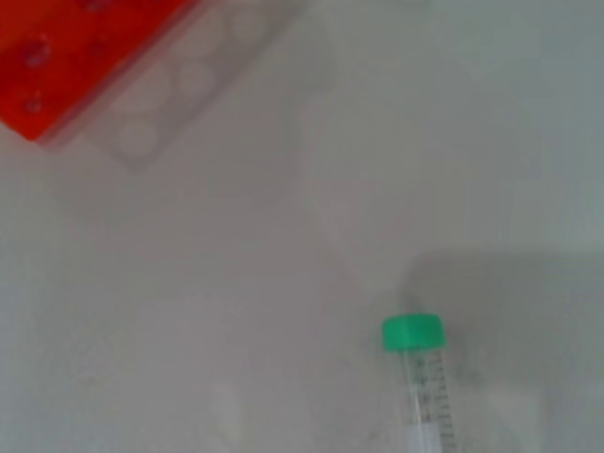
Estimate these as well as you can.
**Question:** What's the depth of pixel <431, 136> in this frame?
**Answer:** About 10.9 in

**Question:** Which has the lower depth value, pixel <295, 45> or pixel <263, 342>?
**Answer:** Pixel <263, 342>

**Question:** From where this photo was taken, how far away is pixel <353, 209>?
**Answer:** About 10.3 in

